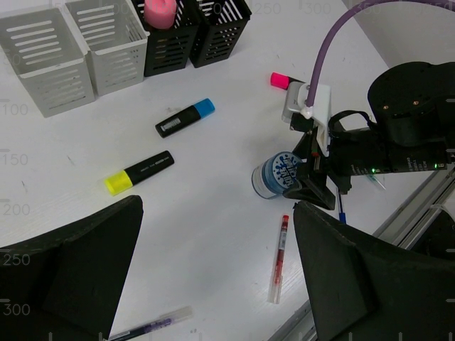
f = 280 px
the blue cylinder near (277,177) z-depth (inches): 17
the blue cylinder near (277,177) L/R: right
